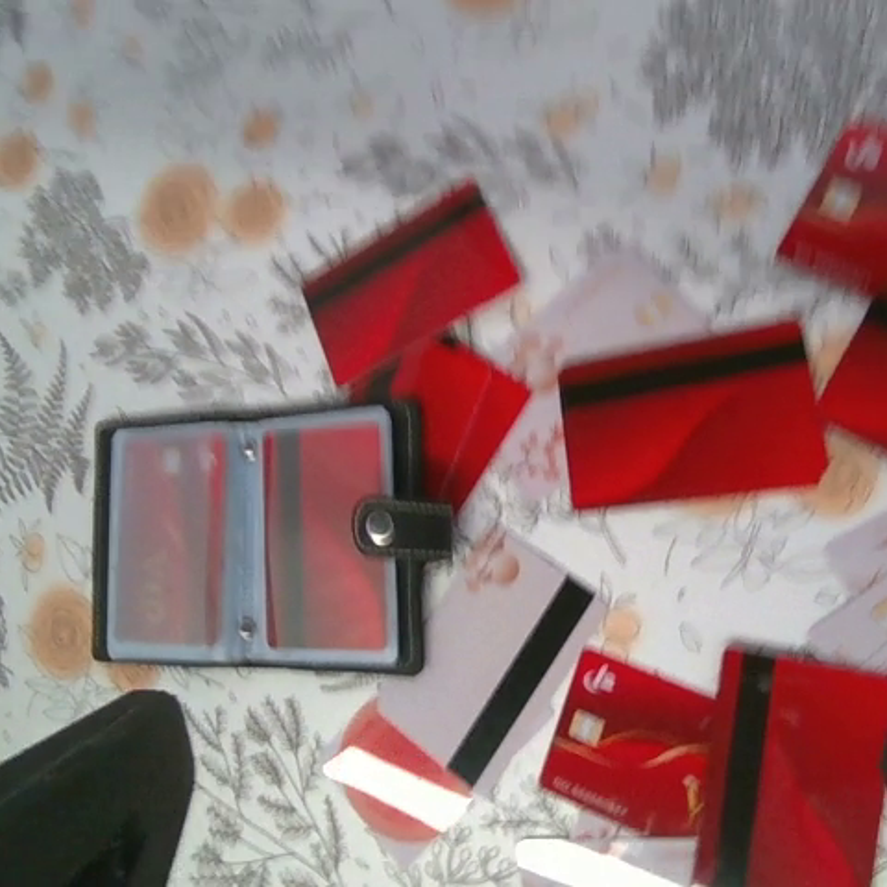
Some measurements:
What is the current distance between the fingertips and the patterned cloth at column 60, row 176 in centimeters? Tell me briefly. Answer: Around 39.7 centimeters, I'd say.
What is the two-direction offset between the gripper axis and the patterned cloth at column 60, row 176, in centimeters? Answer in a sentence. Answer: It's 23.5 centimeters left and 2.9 centimeters up.
